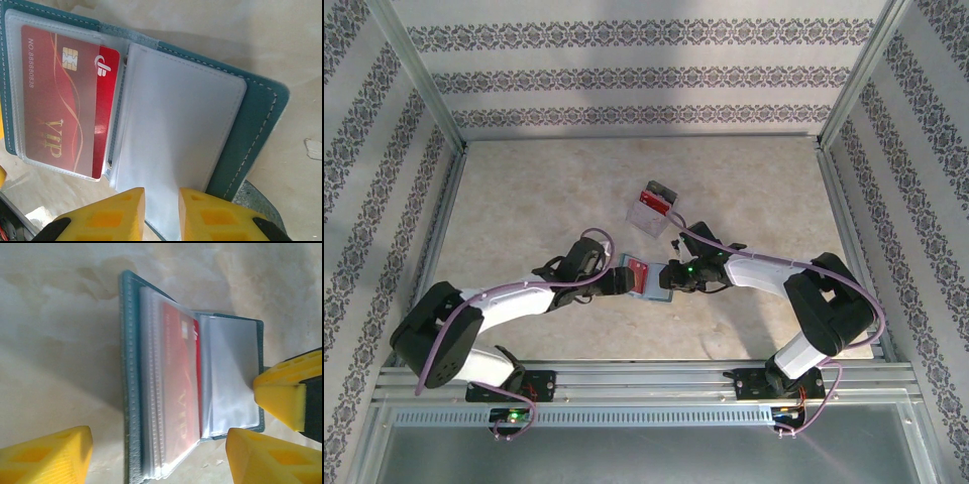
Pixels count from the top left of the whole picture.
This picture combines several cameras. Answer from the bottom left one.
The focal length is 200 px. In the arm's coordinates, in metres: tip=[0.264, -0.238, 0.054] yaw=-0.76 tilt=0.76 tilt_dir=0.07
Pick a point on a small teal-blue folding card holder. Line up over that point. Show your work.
Small teal-blue folding card holder: at (131, 393)
Going straight down, the gripper lands at: (124, 422)
Gap right in the image ≈ -0.015 m (measured in the arm's xy plane; from this camera angle, the point appears right of the landing spot)
Gap up in the image ≈ 0.022 m
Image right, in the arm's axes = (cos(yaw), sin(yaw)) = (cos(-0.76), sin(-0.76)) = (0.725, -0.689)
Image up, in the arm's axes = (-sin(yaw), cos(yaw)) = (0.689, 0.725)
Move = gap right × image right + gap up × image up = -0.015 × (0.725, -0.689) + 0.022 × (0.689, 0.725) = (0.004, 0.026) m
Target = tip + move = (0.264, -0.238) + (0.004, 0.026) = (0.268, -0.212) m
Length of the move = √(0.004² + 0.026²) = 0.026 m
Already lined up (within 0.02 m)? 0.026 ≥ 0.02, so no
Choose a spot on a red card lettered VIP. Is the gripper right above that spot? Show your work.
Red card lettered VIP: at (178, 388)
Going straight down, the gripper lands at: (124, 422)
Gap right in the image ≈ 0.018 m
Gap up in the image ≈ 0.022 m
Image right, in the arm's axes = (cos(yaw), sin(yaw)) = (cos(-0.76), sin(-0.76)) = (0.725, -0.689)
Image up, in the arm's axes = (-sin(yaw), cos(yaw)) = (0.689, 0.725)
Move = gap right × image right + gap up × image up = 0.018 × (0.725, -0.689) + 0.022 × (0.689, 0.725) = (0.028, 0.004) m
Target = tip + move = (0.264, -0.238) + (0.028, 0.004) = (0.292, -0.234) m
Length of the move = √(0.028² + 0.004²) = 0.028 m
Lined up (within 0.02 m)? 0.028 ≥ 0.02, so no
